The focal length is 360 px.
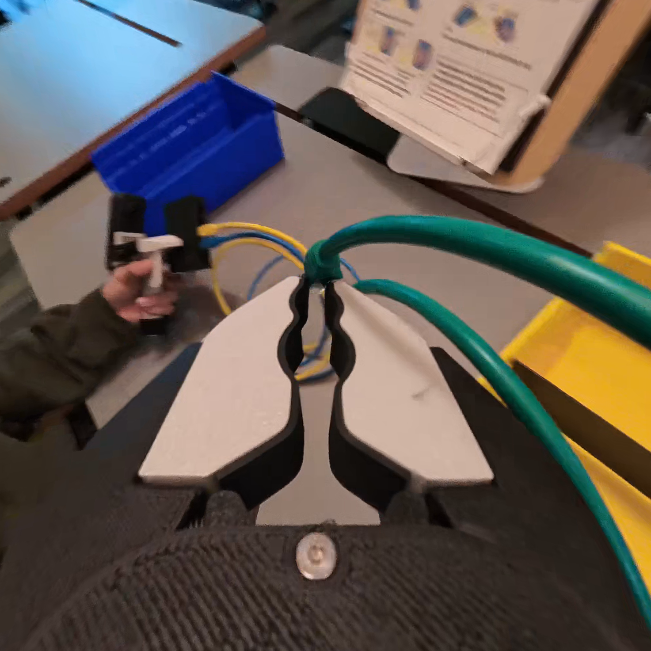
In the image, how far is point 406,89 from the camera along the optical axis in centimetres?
44.9

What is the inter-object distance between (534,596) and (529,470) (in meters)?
0.02

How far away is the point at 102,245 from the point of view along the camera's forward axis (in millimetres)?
647

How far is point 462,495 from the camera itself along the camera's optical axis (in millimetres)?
64

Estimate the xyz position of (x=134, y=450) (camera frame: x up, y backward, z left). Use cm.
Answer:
(-2.4, -6.9, 3.7)

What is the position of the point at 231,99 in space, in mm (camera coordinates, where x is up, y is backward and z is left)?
(440, -663, 182)

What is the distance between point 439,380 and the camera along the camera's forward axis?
86 millimetres

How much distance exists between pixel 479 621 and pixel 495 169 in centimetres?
44.2

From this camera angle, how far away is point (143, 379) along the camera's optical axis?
1.640ft

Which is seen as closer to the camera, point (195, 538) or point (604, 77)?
point (195, 538)

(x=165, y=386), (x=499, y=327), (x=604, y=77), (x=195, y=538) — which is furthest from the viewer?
(x=499, y=327)

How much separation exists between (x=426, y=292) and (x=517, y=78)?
0.801 ft

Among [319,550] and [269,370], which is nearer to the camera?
[319,550]

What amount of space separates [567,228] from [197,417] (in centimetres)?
53.8

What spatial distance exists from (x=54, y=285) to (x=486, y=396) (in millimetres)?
762

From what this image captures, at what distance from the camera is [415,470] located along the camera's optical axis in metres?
0.07

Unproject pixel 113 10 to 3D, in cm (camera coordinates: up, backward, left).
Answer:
(104.1, -110.4, 69.9)

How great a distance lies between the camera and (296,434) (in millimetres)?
76

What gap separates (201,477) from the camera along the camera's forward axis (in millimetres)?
65

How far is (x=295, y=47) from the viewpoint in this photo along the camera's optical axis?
89.27 inches

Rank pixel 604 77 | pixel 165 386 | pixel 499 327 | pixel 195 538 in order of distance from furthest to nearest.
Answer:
pixel 499 327, pixel 604 77, pixel 165 386, pixel 195 538

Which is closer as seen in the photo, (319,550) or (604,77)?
(319,550)

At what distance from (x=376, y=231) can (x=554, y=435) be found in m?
0.07
